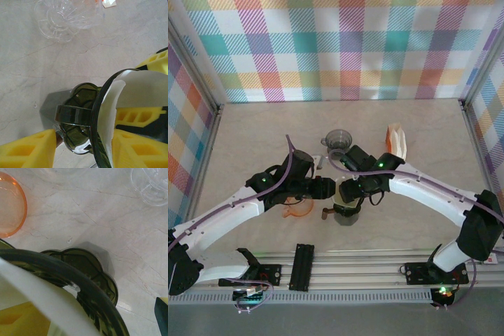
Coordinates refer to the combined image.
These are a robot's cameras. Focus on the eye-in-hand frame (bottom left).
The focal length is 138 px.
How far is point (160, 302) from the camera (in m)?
0.085
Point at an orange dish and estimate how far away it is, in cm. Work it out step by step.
Location: (5, 206)
Endpoints: (9, 175), (9, 236)
Apparent span = 236 − 175 = 61 px
Actual span ≈ 10.0 cm
Depth = focal length × actual span ÷ apparent span = 138 × 10.0 ÷ 61 = 22.6 cm
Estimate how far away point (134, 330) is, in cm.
23.7
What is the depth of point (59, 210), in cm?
22.3
